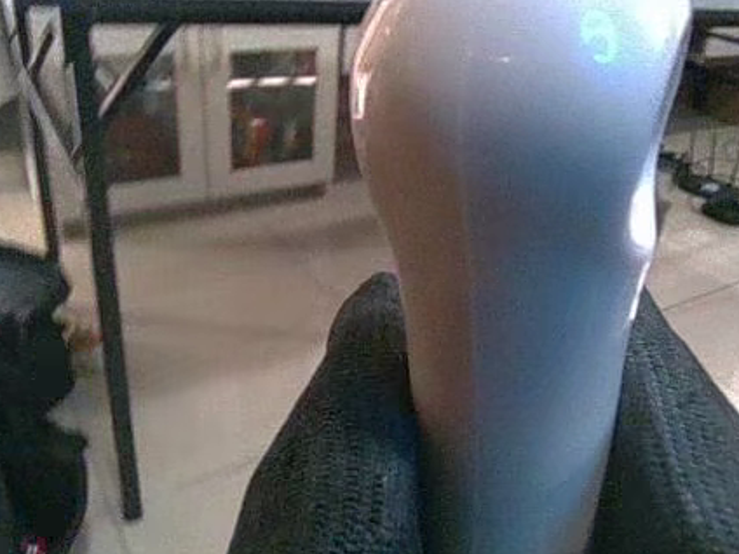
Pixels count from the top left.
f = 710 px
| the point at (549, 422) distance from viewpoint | 5.9 cm |
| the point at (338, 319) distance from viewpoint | 7.9 cm |
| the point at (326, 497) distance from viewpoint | 5.8 cm |
